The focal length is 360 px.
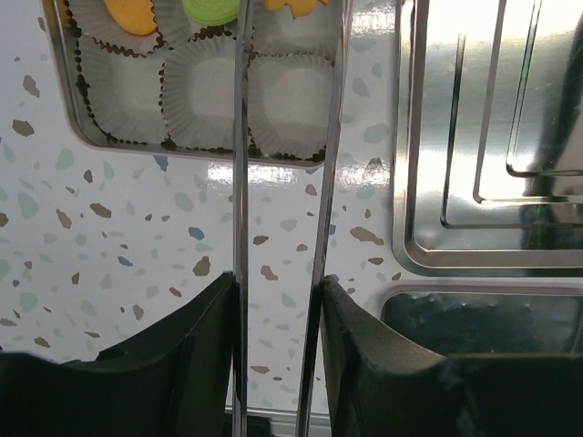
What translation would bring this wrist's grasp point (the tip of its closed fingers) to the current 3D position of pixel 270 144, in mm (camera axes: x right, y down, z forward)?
(-12, -81, 113)

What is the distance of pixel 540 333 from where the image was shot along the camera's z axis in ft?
1.072

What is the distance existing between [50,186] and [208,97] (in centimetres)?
18.0

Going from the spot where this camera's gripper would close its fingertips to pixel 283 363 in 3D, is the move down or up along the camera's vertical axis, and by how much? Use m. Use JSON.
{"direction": "down", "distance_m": 0.130}

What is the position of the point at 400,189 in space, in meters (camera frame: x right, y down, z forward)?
(0.081, -0.025, 0.279)

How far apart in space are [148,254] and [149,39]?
0.193 meters

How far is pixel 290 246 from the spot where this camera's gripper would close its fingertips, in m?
0.173

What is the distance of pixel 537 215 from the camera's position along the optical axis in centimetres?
28.2

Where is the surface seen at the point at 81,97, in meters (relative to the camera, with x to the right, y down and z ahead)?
(-0.152, -0.087, 0.247)

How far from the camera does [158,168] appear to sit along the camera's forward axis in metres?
0.303

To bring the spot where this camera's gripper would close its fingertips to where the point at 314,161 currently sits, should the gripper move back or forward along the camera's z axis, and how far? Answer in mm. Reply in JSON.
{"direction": "forward", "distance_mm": 97}

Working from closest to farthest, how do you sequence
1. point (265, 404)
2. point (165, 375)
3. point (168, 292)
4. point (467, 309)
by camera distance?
point (165, 375) → point (467, 309) → point (168, 292) → point (265, 404)

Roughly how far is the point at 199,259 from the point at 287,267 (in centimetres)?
8.5

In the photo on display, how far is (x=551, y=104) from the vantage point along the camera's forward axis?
0.810 feet

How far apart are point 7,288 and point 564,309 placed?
1.839ft

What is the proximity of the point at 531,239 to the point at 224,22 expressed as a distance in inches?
11.25

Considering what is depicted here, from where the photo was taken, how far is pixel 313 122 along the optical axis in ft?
0.870

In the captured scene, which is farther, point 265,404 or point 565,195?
point 265,404

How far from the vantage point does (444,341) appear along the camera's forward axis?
344mm

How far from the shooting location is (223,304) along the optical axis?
11.2 centimetres

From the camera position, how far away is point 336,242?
1.028 feet

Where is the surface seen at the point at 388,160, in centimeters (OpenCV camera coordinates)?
(7.1, -4.8, 27.8)

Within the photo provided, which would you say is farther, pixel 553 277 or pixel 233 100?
pixel 553 277

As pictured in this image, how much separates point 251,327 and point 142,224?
0.149 metres

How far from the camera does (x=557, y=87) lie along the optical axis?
243 millimetres

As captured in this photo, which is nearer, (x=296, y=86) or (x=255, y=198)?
(x=296, y=86)

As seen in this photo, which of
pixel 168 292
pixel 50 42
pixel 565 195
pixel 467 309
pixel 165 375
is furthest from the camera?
pixel 168 292
